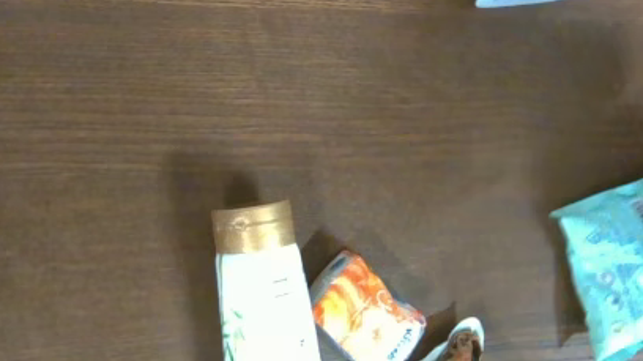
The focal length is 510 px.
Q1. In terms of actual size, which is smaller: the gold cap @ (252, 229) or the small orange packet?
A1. gold cap

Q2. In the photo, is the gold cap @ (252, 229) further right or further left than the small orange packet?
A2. left

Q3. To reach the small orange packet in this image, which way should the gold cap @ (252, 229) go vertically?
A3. down

